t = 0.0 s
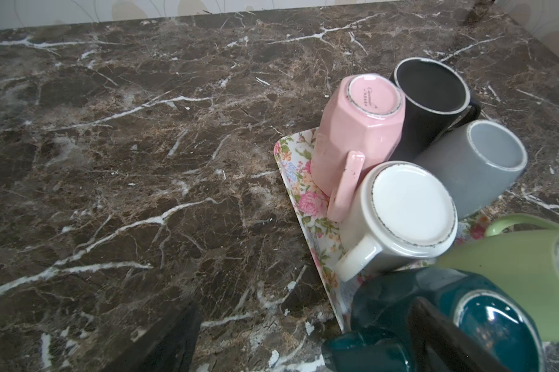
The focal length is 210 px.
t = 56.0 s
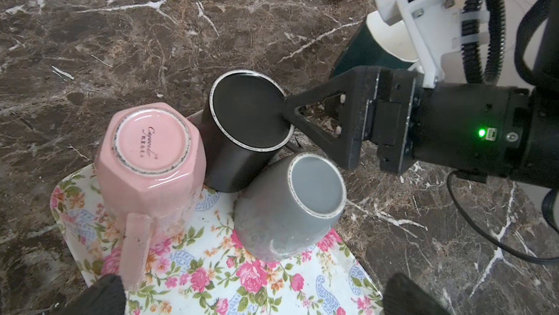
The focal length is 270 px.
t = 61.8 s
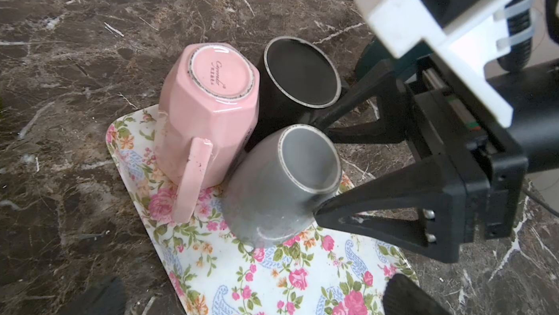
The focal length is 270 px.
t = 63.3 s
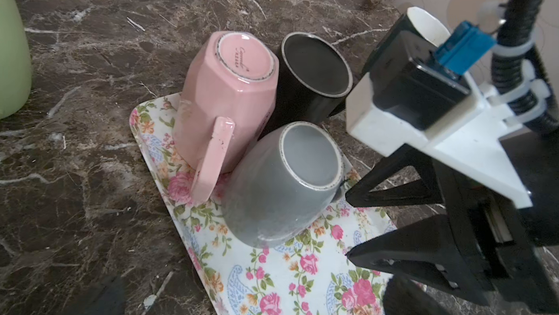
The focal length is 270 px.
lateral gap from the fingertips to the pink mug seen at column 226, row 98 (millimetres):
left: 17
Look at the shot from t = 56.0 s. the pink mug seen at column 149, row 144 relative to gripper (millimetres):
left: 66 / up: 6 / forward: 95
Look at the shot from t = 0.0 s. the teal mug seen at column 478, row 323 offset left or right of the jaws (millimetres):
right: 94
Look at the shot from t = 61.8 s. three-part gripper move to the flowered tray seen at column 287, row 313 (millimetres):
right: 32 / down: 146 / forward: 85
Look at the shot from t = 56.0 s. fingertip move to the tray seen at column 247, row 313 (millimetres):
left: 4 / down: 155 / forward: 91
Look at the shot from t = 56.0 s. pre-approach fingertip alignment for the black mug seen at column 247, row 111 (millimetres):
left: 3 / up: 4
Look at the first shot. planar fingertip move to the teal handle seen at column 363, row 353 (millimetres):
right: 40 / down: 62
